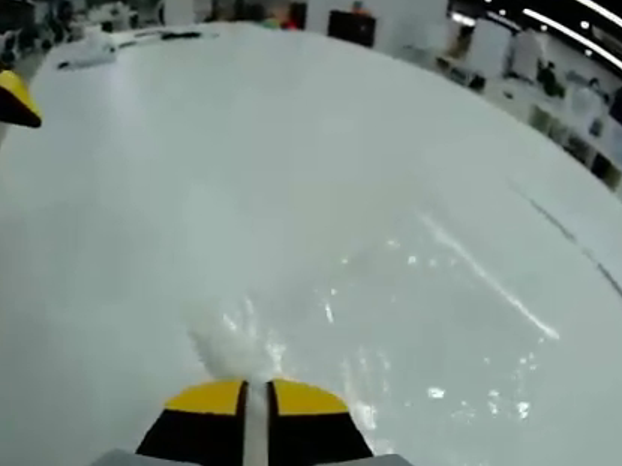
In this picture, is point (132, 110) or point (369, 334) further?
point (132, 110)

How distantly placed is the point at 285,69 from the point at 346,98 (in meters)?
0.17

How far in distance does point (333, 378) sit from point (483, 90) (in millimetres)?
2250

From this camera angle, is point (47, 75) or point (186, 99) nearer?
point (186, 99)

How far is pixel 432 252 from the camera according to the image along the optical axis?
23.2 centimetres

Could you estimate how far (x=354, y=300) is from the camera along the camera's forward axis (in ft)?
0.61

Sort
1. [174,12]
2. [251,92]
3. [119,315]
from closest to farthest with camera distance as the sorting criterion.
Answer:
1. [119,315]
2. [251,92]
3. [174,12]

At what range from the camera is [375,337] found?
16.8 centimetres

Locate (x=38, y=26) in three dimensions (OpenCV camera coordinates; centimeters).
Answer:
(-336.5, -273.4, 226.0)

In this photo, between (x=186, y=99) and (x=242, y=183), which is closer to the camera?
(x=242, y=183)

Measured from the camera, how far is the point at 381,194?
0.28 metres

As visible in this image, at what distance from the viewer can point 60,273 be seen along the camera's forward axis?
0.15 m

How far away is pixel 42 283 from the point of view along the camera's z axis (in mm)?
138

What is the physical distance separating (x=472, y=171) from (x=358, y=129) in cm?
15.8

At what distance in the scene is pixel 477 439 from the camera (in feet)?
0.42

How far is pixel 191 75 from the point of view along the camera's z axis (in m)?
0.46

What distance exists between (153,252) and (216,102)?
0.27 m

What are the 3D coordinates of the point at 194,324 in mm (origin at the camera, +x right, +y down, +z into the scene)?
(-59, 48, 150)

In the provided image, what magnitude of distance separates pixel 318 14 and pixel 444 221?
2.55 meters

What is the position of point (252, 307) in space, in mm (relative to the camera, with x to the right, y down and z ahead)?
(-31, 41, 167)

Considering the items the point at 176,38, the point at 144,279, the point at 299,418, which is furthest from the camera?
the point at 176,38

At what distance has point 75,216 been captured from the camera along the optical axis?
18.3cm

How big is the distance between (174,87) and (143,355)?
0.41 m
